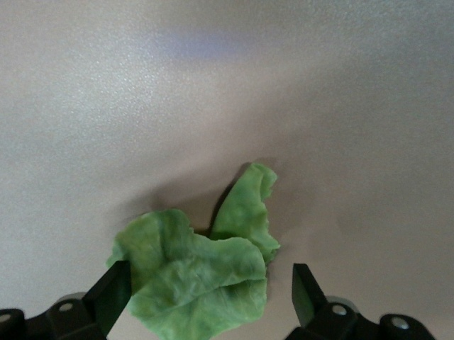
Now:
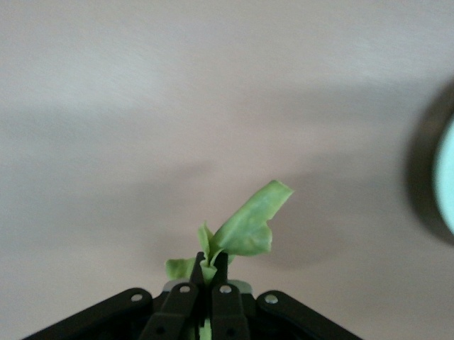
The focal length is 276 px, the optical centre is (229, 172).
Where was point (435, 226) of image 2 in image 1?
out of view
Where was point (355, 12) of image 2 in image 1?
out of view
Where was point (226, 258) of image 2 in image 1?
on the gripper
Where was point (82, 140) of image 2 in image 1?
[198, 171]
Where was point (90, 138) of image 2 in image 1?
[211, 163]
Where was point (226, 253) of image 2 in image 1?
on the gripper
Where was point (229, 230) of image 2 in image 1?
moved
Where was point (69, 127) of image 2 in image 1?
[168, 156]
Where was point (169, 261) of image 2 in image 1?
moved
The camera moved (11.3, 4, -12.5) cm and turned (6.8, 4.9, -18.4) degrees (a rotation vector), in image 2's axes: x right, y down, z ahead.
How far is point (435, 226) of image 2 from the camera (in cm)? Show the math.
Match in image 1: out of view, so can't triangulate
Estimated depth ~ 27.9 cm
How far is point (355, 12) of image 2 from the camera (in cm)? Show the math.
Match in image 1: out of view, so can't triangulate
Estimated depth ~ 22.8 cm
